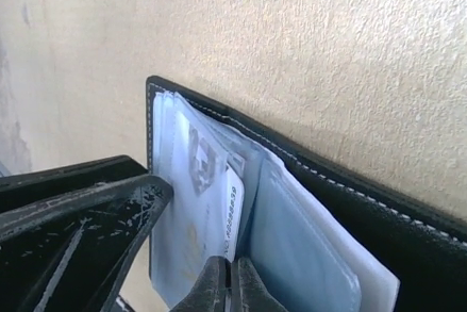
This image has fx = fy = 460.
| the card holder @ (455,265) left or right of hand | Right. |
